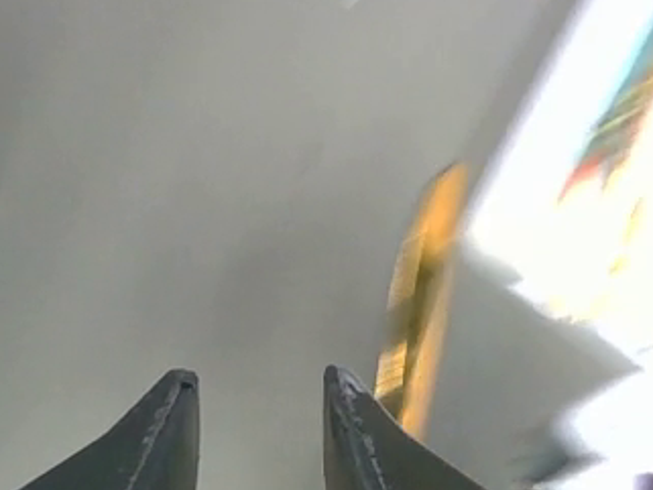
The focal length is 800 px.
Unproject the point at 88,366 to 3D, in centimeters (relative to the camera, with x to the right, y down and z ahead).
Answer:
(-8.1, 4.1, 26.3)

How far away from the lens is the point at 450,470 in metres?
0.093

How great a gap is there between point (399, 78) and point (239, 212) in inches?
3.24

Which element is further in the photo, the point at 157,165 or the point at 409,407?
the point at 409,407

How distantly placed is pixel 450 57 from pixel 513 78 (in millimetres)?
31

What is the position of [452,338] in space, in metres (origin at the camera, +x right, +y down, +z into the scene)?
(0.051, 0.038, 0.330)

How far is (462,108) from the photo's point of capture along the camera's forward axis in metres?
0.324

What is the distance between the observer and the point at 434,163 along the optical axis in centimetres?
31.9

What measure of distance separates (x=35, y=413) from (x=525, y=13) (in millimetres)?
244

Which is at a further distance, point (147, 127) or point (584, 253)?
point (584, 253)

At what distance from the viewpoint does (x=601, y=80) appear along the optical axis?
34.4cm

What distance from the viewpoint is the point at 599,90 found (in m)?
0.344

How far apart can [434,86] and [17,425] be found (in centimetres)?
19.9

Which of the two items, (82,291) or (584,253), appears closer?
(82,291)

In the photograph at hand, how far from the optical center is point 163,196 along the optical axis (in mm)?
270

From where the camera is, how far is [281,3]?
285mm

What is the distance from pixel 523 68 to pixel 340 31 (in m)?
0.084

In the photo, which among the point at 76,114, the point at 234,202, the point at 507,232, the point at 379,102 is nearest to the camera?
the point at 76,114

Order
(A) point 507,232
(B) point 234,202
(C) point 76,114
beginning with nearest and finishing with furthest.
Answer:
(C) point 76,114 → (B) point 234,202 → (A) point 507,232

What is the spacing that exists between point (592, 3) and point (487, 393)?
0.167 m

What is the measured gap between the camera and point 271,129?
287 mm

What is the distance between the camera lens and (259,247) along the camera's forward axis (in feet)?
0.945

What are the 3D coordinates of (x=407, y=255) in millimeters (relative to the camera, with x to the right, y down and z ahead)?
(31, 4, 317)
